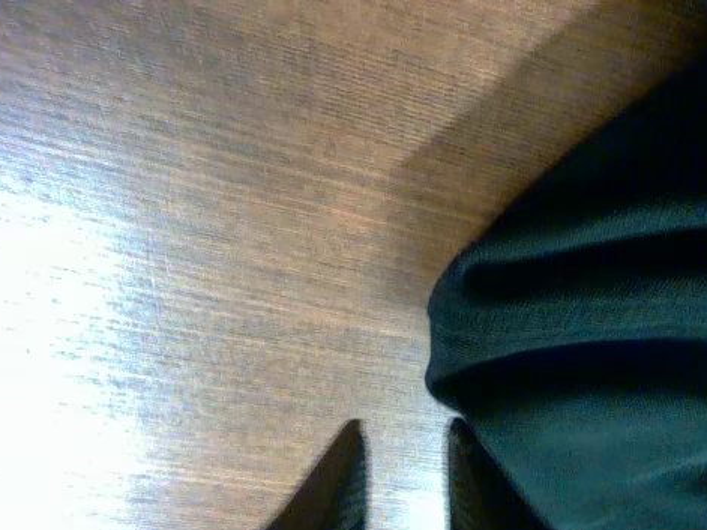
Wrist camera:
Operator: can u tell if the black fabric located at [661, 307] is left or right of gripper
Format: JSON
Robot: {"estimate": "right"}
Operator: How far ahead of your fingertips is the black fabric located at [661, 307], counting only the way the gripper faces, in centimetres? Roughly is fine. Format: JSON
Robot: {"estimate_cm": 3}
